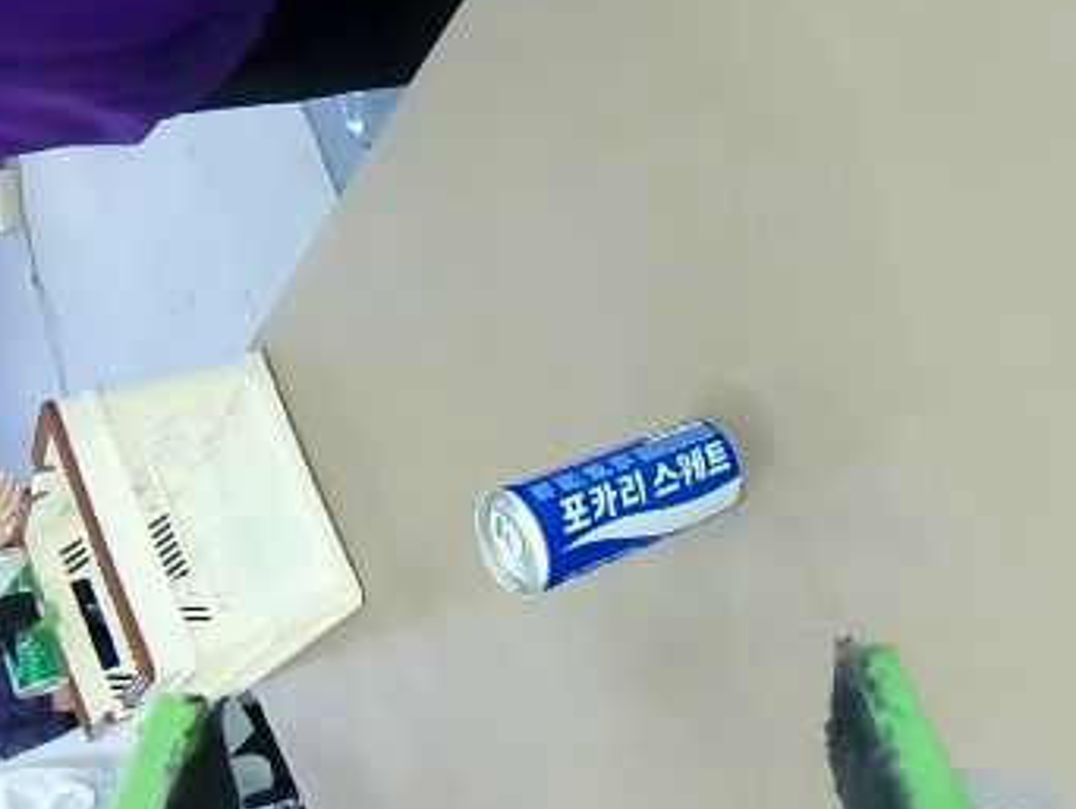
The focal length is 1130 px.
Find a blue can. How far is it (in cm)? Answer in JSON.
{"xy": [571, 520], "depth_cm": 50.7}
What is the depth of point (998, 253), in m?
0.435
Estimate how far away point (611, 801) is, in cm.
74.0
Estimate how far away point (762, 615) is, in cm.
59.0
